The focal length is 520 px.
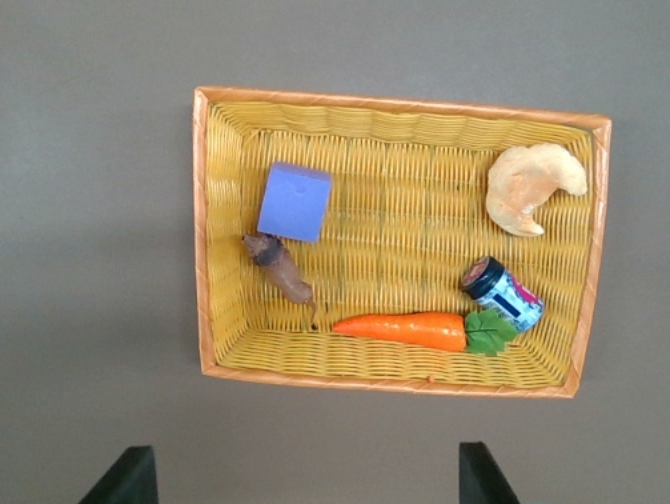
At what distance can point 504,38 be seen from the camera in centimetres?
52.6

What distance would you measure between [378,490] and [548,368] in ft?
0.80

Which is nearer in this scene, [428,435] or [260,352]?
[260,352]

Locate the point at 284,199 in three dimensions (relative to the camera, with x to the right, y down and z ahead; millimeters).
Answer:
(-48, -49, 491)

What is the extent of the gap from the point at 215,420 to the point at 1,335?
25.8 cm

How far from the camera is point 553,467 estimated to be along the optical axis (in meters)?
0.60

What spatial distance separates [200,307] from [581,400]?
1.451 feet

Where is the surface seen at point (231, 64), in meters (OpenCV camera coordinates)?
(-0.107, -0.192, 0.534)

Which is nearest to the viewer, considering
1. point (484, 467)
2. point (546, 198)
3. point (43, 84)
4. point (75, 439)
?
point (484, 467)

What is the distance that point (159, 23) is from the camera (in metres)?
0.53

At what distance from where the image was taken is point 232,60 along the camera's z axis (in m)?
0.53

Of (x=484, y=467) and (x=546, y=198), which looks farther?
(x=546, y=198)

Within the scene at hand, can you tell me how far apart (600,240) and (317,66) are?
33.2 cm

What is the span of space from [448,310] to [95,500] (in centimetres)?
48.3

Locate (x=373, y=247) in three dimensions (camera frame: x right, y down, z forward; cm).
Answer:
(4.2, -0.5, 55.9)

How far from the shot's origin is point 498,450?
59.7 centimetres

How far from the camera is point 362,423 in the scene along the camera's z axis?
59.1 centimetres

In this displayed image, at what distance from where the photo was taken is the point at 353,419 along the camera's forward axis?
59.0cm

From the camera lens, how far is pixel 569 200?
510 millimetres

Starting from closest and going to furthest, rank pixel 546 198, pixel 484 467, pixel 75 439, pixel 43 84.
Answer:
pixel 484 467
pixel 546 198
pixel 43 84
pixel 75 439

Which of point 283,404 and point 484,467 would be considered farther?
point 283,404

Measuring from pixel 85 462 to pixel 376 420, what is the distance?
1.135 feet

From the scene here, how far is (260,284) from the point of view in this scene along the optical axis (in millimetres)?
563
